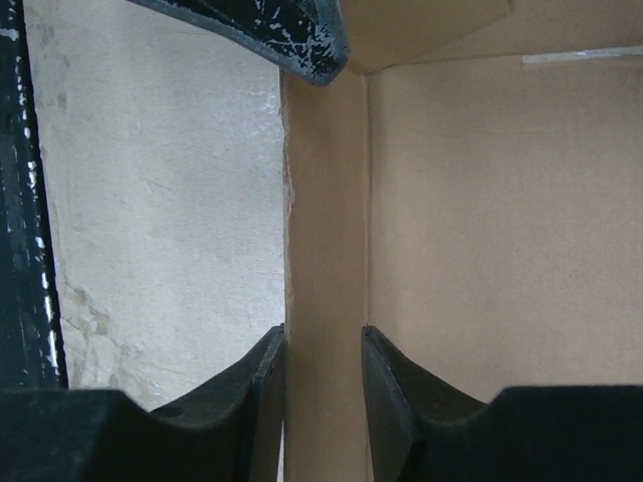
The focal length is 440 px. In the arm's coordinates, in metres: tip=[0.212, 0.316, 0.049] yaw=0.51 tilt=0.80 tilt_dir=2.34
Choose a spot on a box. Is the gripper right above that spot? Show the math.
Box: pixel (518, 186)
Where the gripper would land: (324, 323)
Error right in the image ≈ 0.066 m
Error up in the image ≈ 0.048 m
Image right, in the arm's axes = (cos(yaw), sin(yaw)) = (cos(0.51), sin(0.51)) = (0.873, 0.488)
Image up, in the arm's axes = (-sin(yaw), cos(yaw)) = (-0.488, 0.873)
Move = error right * image right + error up * image up = 0.066 * (0.873, 0.488) + 0.048 * (-0.488, 0.873) = (0.034, 0.074) m
Target = tip + move = (0.212, 0.316) + (0.034, 0.074) = (0.246, 0.390) m
Distance to move = sqrt(0.034^2 + 0.074^2) = 0.081 m
Lined up (within 0.02 m)? 0.081 >= 0.02, so no
